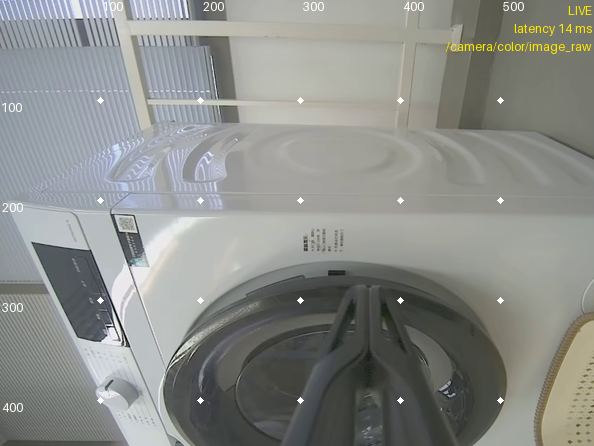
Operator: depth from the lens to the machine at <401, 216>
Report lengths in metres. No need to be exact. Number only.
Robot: 0.37
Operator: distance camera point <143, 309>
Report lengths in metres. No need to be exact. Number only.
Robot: 0.46
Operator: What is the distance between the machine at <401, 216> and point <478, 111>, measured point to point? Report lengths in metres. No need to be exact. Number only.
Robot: 0.78
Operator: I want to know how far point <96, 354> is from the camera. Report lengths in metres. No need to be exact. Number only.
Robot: 0.52
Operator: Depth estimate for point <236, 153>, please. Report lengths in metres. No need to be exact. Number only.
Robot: 0.56
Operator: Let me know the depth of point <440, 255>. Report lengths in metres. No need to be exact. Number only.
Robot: 0.39
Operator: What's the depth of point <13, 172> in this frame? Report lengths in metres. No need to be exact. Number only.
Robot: 1.40
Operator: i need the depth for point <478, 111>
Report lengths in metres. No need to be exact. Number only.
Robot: 0.96
